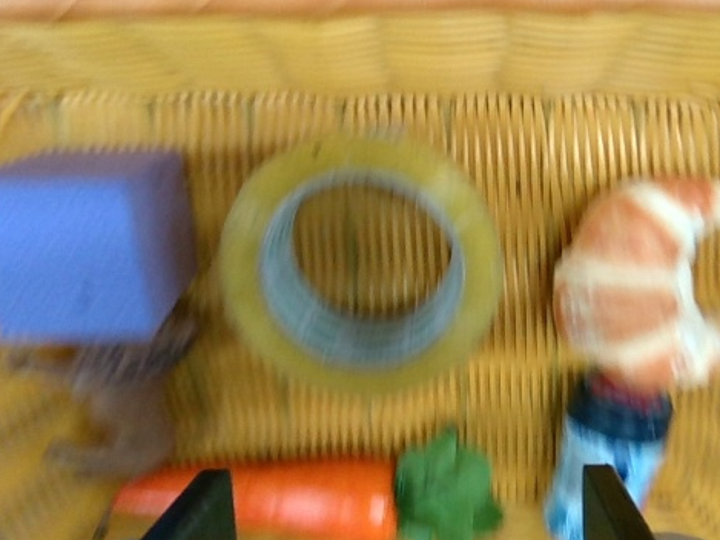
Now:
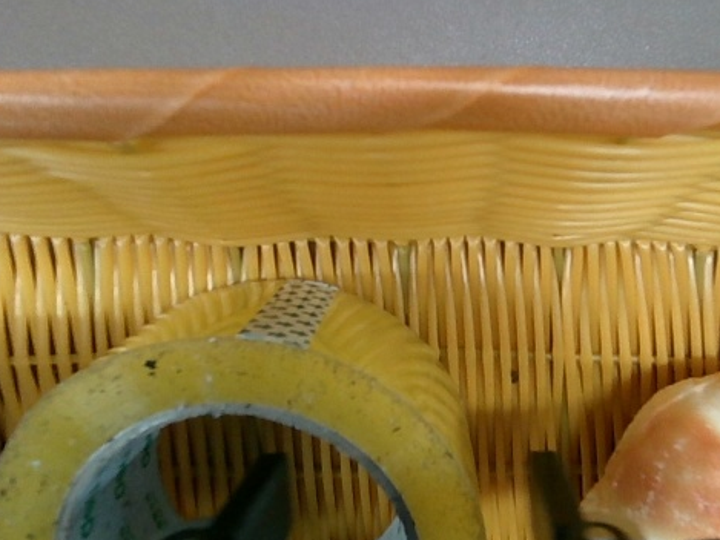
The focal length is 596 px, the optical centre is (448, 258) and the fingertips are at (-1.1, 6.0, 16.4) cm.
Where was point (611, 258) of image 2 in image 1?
[579, 106]
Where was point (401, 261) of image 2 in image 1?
[446, 110]
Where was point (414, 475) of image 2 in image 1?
[462, 216]
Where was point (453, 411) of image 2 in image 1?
[481, 199]
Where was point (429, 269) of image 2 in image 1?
[463, 115]
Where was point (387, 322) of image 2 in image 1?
[437, 151]
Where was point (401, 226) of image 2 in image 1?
[447, 84]
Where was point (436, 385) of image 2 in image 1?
[470, 183]
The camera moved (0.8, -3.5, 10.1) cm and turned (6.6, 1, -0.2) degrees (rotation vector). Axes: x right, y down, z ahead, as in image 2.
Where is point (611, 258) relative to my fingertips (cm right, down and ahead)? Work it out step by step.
Match in image 1: (579, 106)
Lens distortion: small
With the camera's turn undone = (579, 106) rotated by (-6.6, -1, 0.2) degrees = (566, 178)
Shift in y = 178 − 258 = -80 px
Pixels from centre = 178 − 258 = -80 px
Depth = (focal length × move down − pixels from centre × move ahead) / shift = (596 × (-3.5) − (-80) × 10.1) / (-80) = (-2086 − (-808)) / (-80) = -1278 / (-80) = 16.0 cm
Right of the camera = (x − centre x) × depth / focal length = (611 − 448) × 16.0 / 596 = 4.4 cm
Down from the camera = (y − centre y) × depth / focal length = (258 − 258) × 16.0 / 596 = 0.0 cm
Offset = (right, down, depth) − fingertips = (4.4, 0.0, 16.0) − (-1.1, 6.0, 16.4) = (5.5, -6.0, -0.4) cm
Would the fingertips close on that exact spot? no
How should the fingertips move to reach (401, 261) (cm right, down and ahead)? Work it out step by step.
Match in image 1: (446, 110)
Lens distortion: small
With the camera's turn undone = (446, 110) rotated by (-6.6, -1, 0.2) degrees = (436, 181)
Shift in y = 181 − 261 = -80 px
Pixels from centre = 181 − 258 = -77 px
Depth = (focal length × move down − pixels from centre × move ahead) / shift = (596 × (-3.5) − (-77) × 10.1) / (-80) = (-2086 − (-777.7)) / (-80) = -1308.3 / (-80) = 16.4 cm
Right of the camera = (x − centre x) × depth / focal length = (401 − 448) × 16.4 / 596 = -1.3 cm
Down from the camera = (y − centre y) × depth / focal length = (261 − 258) × 16.4 / 596 = 0.1 cm
Offset = (right, down, depth) − fingertips = (-1.3, 0.1, 16.4) − (-1.1, 6.0, 16.4) = (-0.2, -5.9, 0.0) cm
Would the fingertips close on that exact spot? no
